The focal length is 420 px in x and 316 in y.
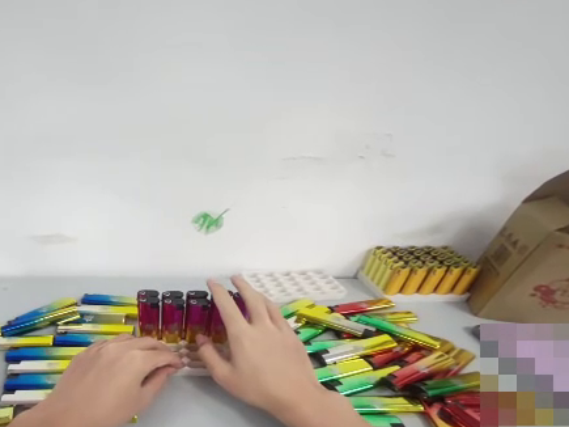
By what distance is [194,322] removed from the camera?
0.38 metres

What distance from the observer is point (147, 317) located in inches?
14.31

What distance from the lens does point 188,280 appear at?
1.756 ft

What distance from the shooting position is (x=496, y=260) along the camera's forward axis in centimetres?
56.6

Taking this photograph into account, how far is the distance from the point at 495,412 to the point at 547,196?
0.31 meters

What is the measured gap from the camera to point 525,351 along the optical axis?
19.22 inches

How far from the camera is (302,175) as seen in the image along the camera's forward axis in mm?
527

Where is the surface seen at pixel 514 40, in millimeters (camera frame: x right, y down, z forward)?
(211, -216, 553)

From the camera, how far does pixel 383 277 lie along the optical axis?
555 mm

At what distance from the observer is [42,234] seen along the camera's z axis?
1.489 ft

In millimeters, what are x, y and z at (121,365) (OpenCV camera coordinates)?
(-115, 144, 265)

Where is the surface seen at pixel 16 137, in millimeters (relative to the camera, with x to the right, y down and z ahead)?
(-275, -109, 406)

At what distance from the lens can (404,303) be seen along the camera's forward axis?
552 mm
